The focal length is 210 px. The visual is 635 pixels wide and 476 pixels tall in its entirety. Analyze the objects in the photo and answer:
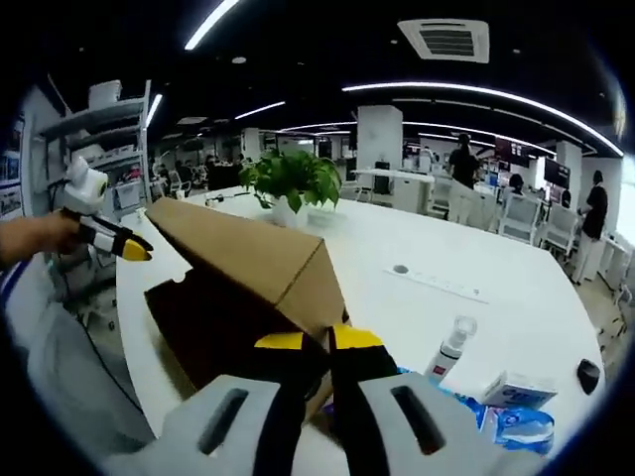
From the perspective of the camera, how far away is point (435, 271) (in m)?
0.484

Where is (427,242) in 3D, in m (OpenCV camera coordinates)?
(0.374, 0.029, 0.654)

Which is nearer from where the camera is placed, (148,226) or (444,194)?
(148,226)

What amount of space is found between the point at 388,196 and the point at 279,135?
3.569m

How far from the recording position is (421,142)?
17.817 feet

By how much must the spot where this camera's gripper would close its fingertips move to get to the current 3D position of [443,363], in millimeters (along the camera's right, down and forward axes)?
(132, 94, 48)

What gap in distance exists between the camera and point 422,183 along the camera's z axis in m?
2.842

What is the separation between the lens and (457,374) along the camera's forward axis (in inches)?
8.15

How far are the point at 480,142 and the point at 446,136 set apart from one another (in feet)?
3.770

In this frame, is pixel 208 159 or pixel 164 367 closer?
pixel 164 367

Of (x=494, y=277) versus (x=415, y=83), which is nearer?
(x=494, y=277)

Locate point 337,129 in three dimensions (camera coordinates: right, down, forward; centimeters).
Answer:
(55.3, -302.4, 550.7)

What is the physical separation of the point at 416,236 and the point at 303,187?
436mm

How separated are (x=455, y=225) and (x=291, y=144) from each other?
5686 mm

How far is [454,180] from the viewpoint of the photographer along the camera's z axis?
7.259 feet

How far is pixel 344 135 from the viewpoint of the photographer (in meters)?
5.609

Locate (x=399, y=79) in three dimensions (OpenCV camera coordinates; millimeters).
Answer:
(1520, -2909, 2937)

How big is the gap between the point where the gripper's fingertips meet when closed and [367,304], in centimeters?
28.2

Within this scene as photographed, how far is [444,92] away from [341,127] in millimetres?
3100

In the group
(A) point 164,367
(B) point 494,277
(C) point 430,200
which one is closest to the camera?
(A) point 164,367

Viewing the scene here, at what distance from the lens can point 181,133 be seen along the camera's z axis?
15.588 feet

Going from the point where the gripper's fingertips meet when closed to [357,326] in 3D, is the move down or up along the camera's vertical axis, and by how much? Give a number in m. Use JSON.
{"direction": "down", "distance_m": 0.104}

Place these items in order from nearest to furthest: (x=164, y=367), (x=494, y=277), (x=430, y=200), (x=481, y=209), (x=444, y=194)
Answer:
1. (x=164, y=367)
2. (x=494, y=277)
3. (x=481, y=209)
4. (x=444, y=194)
5. (x=430, y=200)

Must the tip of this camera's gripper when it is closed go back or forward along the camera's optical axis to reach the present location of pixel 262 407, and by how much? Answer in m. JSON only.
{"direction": "back", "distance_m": 0.084}

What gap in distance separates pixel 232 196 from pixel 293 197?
89.1 centimetres

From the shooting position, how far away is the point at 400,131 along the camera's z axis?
511.1 centimetres

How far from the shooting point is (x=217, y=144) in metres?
5.414
